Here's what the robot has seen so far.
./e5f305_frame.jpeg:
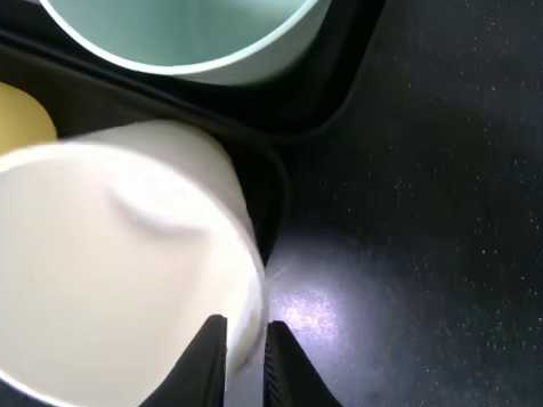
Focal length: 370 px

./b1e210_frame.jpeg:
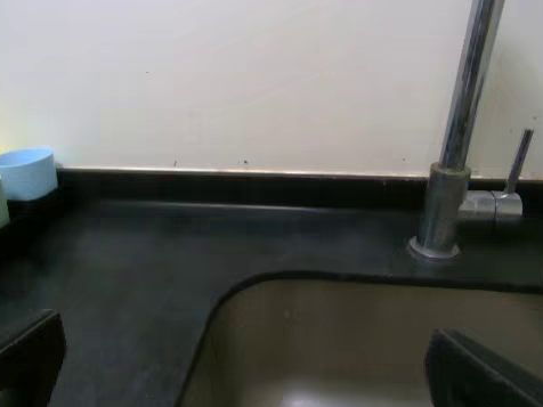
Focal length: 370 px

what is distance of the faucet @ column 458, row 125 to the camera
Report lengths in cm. 36.1 cm
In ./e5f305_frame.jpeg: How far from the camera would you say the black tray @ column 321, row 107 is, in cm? 15.9 cm
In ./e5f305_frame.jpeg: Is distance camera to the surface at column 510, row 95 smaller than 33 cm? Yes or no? yes
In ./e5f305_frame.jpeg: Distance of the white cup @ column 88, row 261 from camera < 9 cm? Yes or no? no
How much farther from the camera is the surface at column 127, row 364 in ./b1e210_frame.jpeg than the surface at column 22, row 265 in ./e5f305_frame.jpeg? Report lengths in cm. 17.7 cm
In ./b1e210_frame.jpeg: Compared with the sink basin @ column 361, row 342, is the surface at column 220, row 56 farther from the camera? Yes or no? yes
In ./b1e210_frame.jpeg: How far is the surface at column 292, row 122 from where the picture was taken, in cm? 48.0 cm
